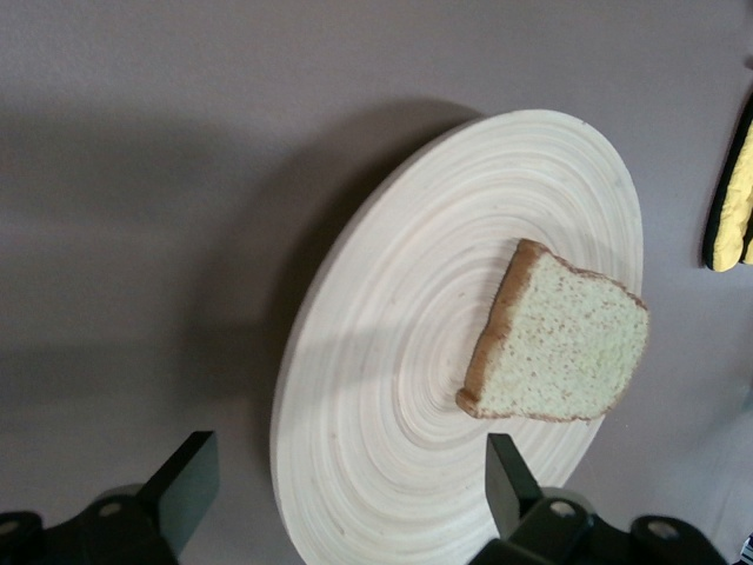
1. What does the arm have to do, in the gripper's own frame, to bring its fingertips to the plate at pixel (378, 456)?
right 0.009 m, down 0.043 m, forward 0.095 m
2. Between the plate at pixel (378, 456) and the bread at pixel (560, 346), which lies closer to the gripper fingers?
the plate
